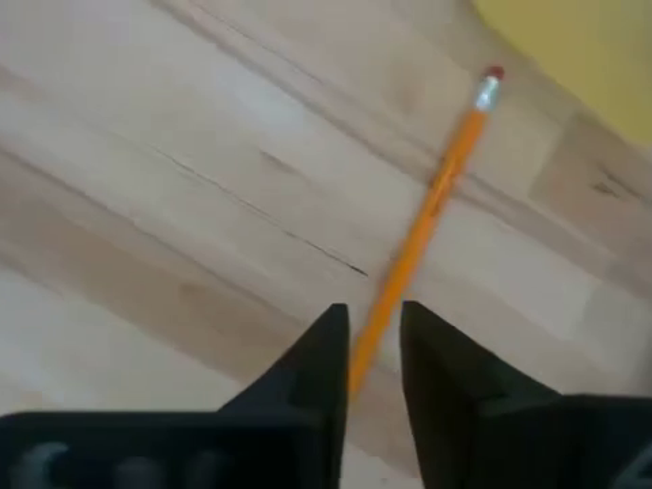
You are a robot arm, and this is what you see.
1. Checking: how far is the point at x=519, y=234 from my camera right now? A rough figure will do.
188 millimetres
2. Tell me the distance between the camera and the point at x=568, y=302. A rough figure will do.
192 millimetres
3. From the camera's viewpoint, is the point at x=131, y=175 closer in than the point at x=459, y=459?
nope
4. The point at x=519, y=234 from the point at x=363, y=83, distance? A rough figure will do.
92 millimetres
